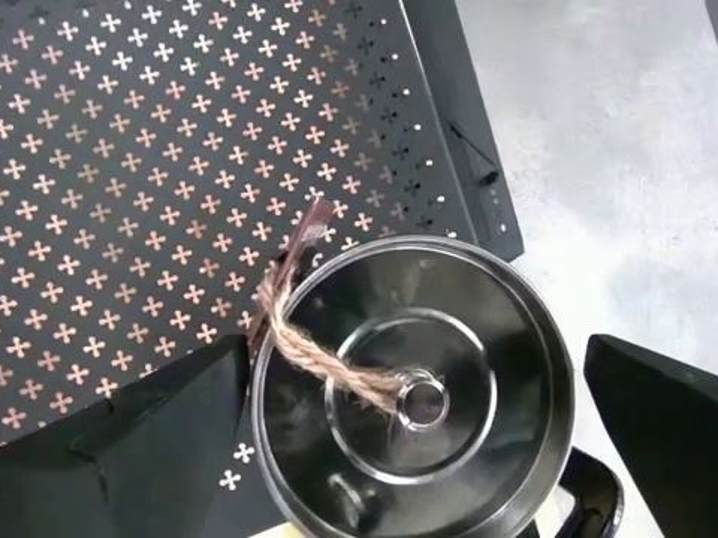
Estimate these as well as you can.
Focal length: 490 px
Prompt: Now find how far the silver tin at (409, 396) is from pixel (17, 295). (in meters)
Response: ~0.157 m

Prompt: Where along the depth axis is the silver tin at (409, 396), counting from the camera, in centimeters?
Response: ~11.5 cm

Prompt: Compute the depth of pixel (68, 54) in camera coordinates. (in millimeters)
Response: ~194 mm

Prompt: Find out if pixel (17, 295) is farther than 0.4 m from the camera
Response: no

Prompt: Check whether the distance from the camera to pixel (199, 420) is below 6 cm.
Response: no

